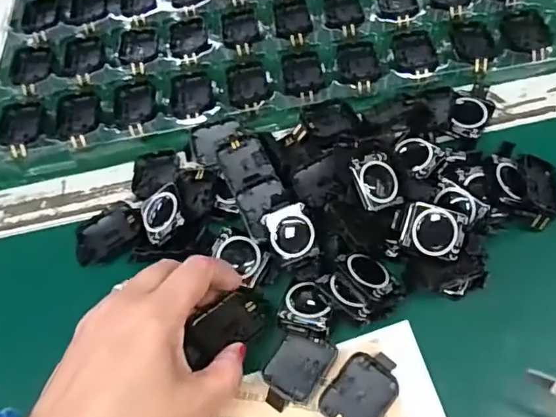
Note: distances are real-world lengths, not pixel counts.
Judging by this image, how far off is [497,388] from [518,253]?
0.086 m

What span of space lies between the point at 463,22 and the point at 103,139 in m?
0.309

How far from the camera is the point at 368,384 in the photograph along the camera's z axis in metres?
0.309

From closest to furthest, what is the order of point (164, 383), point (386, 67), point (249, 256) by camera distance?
point (164, 383) < point (249, 256) < point (386, 67)

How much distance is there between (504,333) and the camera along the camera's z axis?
317 millimetres

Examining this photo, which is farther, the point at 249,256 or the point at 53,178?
the point at 53,178

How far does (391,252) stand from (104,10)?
35.0cm

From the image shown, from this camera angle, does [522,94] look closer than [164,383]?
No

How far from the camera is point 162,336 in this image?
10.34 inches

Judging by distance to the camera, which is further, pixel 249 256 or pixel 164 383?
pixel 249 256

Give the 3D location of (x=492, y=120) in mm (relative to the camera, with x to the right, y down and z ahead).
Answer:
(162, -67, 375)

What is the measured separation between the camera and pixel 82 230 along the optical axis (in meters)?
0.381

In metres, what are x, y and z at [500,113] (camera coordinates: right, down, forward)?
(0.169, -0.072, 0.379)

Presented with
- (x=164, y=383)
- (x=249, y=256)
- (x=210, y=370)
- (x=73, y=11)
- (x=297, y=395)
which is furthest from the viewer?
(x=73, y=11)

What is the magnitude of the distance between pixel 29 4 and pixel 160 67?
0.165m

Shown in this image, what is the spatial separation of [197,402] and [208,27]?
0.319 m

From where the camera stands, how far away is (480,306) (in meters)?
0.325

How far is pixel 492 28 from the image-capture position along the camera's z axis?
1.343ft

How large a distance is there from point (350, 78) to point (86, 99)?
21.6 cm

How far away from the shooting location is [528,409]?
0.295 metres

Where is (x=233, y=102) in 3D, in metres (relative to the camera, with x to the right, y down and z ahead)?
(-0.033, -0.085, 0.413)

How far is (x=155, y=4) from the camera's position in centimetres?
48.3

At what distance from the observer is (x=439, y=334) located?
32.3cm
